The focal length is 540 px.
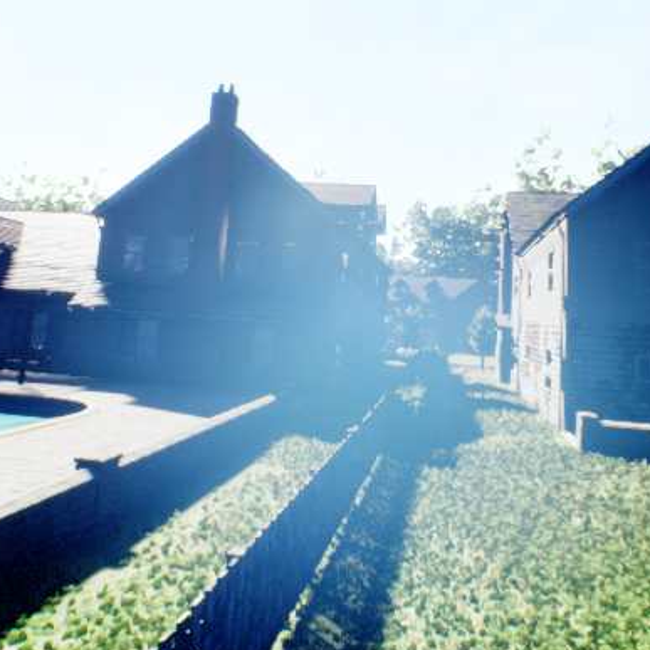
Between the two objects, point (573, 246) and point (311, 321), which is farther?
point (311, 321)

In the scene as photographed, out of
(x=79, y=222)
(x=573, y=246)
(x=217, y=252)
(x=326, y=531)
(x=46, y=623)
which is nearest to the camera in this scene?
(x=46, y=623)

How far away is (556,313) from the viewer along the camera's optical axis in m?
17.6

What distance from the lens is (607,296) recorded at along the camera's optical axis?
16.1m

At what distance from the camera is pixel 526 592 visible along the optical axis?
22.0 ft

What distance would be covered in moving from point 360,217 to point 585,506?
22.6 meters

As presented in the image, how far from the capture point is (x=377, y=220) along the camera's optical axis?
30463mm

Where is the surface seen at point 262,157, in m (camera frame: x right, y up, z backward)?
(-2.53, 7.01, -21.85)

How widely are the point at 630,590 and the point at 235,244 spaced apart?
1868cm

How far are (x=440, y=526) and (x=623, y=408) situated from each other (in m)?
10.4

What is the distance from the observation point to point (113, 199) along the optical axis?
23302 millimetres

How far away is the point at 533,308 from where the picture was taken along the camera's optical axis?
2249cm

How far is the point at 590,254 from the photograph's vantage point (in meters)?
16.2

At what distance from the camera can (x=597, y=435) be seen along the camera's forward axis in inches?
547

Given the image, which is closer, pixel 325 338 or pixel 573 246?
pixel 573 246

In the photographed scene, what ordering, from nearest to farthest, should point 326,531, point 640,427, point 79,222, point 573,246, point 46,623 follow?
point 46,623 → point 326,531 → point 640,427 → point 573,246 → point 79,222

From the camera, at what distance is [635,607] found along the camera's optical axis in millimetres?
6282

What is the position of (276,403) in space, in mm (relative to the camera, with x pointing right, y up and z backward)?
(-1284, -2094, -15536)

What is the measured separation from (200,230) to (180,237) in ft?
4.22

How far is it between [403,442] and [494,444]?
2.75m

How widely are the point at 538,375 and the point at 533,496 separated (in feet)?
38.4

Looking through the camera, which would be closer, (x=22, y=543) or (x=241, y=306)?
(x=22, y=543)

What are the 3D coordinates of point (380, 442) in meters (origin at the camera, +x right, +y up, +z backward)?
(1.35, -2.68, -12.97)
